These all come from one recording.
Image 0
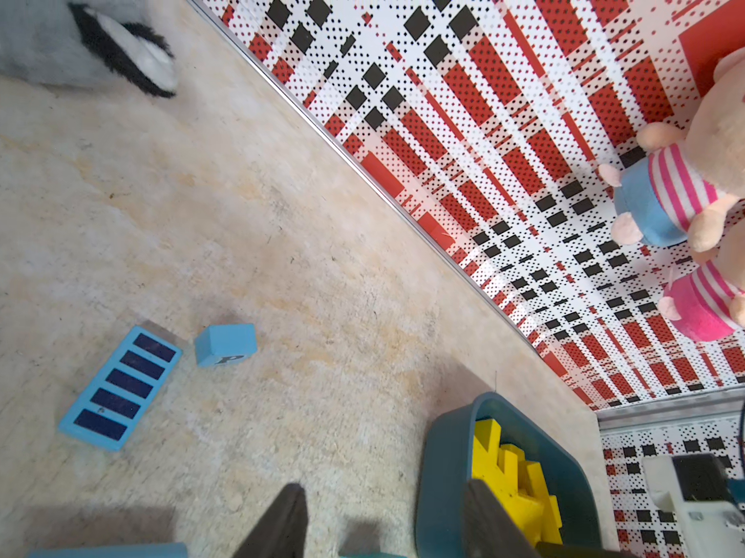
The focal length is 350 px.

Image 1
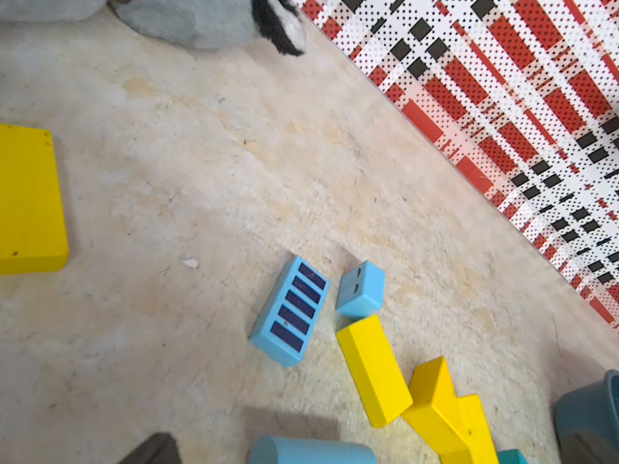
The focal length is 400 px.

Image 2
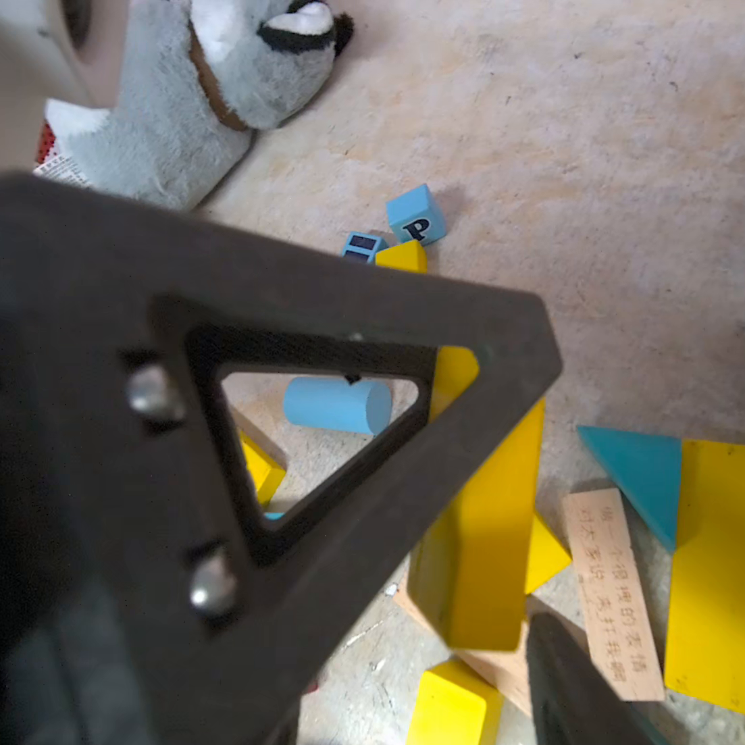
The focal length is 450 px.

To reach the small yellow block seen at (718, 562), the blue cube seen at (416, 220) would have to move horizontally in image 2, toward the right.
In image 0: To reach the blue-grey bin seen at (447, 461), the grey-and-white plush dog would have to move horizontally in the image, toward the right.
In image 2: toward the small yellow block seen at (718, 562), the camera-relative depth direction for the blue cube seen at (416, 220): closer
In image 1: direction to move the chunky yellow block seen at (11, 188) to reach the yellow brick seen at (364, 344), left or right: right
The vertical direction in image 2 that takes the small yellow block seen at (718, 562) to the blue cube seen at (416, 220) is up.
